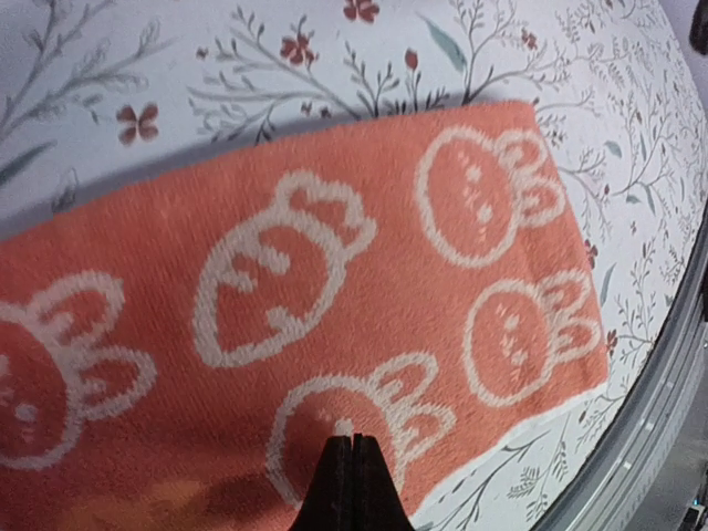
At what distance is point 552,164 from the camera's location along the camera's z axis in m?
0.13

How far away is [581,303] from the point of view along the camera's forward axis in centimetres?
13.3

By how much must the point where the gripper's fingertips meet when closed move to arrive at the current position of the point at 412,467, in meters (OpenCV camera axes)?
(0.021, 0.019, 0.022)

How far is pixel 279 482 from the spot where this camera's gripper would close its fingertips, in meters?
0.02

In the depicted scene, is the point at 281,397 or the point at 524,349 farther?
the point at 524,349

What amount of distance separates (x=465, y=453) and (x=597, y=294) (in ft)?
0.42

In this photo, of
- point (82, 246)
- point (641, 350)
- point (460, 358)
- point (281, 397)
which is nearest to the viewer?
point (82, 246)

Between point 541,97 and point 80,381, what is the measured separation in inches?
8.75

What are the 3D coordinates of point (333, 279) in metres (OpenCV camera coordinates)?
(-0.005, 0.005, 0.106)

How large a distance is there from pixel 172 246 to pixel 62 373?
45mm

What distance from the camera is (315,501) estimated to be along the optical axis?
0.207 feet

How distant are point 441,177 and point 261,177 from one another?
0.06 m

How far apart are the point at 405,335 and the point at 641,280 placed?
8.32 inches

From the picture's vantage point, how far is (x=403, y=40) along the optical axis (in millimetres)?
132

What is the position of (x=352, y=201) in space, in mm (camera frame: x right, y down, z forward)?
(1, -17, 107)

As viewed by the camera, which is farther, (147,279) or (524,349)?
(524,349)

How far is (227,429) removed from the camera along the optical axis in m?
0.09

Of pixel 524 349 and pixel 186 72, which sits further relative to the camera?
pixel 524 349

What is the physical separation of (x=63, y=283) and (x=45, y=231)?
14 mm

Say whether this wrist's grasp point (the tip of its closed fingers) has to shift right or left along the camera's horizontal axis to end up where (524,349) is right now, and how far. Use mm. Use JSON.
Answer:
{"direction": "right", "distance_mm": 67}

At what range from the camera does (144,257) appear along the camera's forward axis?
0.08 m

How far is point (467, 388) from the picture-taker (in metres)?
0.12

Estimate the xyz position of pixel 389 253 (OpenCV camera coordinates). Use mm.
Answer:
(12, -2, 113)

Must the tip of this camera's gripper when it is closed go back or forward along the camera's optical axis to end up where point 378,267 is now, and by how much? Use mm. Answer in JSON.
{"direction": "forward", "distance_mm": 18}

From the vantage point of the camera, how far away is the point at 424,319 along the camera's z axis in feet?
0.39

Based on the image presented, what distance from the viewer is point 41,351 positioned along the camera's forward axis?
71 millimetres

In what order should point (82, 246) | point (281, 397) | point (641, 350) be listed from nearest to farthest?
point (82, 246), point (281, 397), point (641, 350)
